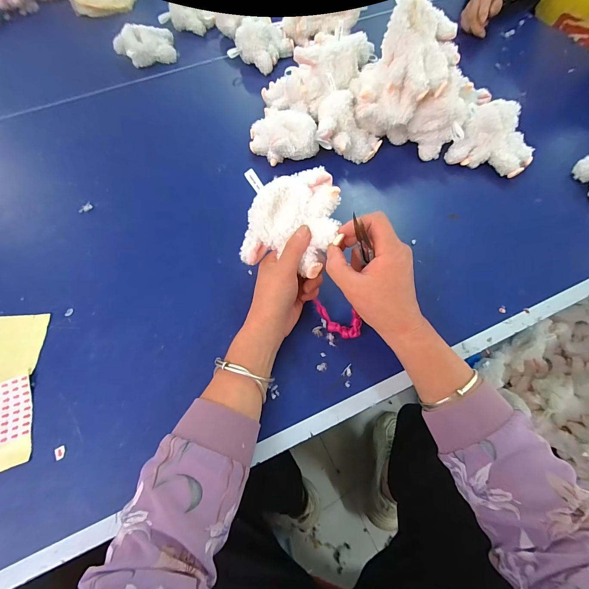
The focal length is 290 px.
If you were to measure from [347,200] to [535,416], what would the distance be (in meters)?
0.714

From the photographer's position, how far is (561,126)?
52.5 centimetres

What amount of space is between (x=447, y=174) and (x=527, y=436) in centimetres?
39.0

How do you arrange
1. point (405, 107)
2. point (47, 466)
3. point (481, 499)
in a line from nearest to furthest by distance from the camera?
point (481, 499), point (47, 466), point (405, 107)

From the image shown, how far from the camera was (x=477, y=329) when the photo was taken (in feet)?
1.217

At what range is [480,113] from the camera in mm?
448

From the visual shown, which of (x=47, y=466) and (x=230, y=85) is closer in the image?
(x=47, y=466)

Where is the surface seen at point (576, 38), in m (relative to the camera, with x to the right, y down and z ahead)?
(0.646, -0.587, 0.670)

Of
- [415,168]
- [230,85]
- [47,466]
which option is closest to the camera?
[47,466]

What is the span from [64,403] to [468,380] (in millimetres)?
445

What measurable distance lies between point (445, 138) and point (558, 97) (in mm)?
306

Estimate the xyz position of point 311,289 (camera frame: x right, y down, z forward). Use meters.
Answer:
(0.020, -0.006, 0.349)

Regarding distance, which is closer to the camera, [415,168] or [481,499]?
[481,499]

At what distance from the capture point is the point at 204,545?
0.246 metres

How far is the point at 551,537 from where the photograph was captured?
0.239 meters

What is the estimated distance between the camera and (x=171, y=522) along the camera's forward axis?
0.239 metres

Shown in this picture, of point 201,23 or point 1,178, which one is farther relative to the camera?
point 201,23

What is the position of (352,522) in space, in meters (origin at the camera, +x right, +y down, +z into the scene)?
(0.144, 0.565, 0.726)

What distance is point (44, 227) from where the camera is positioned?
45.3 centimetres

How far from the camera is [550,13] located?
27.94 inches

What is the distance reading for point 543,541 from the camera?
0.805ft

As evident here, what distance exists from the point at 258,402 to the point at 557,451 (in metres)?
0.812

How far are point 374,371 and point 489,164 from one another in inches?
15.44
